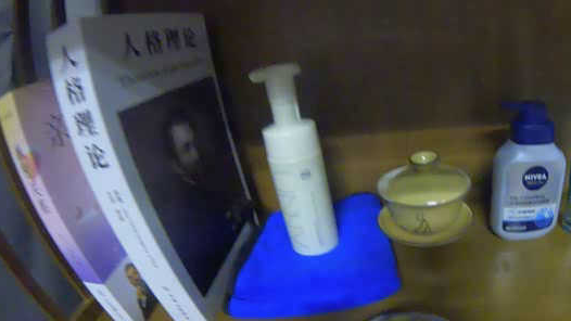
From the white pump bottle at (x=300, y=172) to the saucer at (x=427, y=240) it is 124 mm.
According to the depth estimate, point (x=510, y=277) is 219 mm from the camera.
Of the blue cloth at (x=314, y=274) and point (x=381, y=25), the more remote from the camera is point (x=381, y=25).
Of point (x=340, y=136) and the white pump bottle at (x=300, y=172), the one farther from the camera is point (x=340, y=136).
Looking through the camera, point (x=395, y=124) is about 337 mm away.
